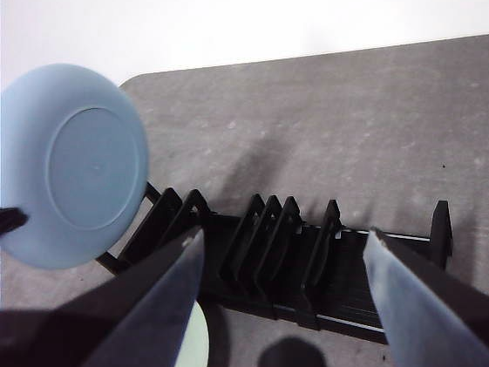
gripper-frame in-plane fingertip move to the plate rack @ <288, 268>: Right by 0.2 centimetres / down by 21.1 centimetres.
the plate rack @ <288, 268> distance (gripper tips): 34.9 centimetres.
